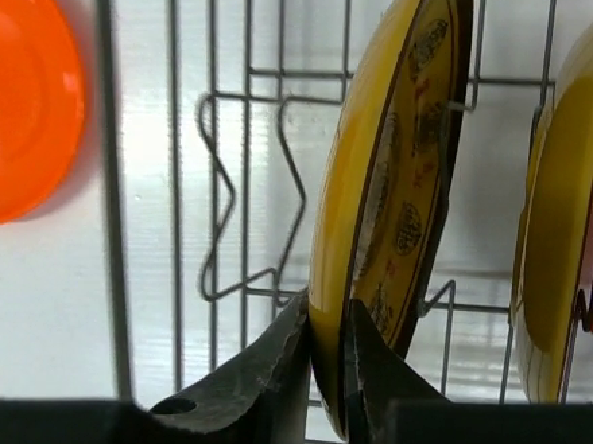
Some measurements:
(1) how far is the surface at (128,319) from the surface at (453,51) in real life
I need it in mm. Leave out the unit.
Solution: 231
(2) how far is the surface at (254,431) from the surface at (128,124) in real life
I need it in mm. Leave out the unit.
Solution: 251
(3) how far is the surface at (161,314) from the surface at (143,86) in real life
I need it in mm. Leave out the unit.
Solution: 126
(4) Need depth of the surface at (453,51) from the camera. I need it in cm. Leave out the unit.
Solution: 18.6
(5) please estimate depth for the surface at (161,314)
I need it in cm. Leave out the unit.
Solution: 31.0
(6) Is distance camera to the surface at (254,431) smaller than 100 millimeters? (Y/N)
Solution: Y
